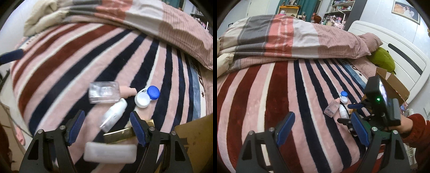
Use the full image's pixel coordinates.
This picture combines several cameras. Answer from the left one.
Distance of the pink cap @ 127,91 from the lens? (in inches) 6 in
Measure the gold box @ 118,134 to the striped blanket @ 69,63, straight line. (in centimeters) 19 cm
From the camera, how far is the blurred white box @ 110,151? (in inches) 4 in
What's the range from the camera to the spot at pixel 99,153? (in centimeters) 10 cm
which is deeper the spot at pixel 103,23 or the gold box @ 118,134 The spot at pixel 103,23
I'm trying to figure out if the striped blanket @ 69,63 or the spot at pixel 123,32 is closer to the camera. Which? The striped blanket @ 69,63
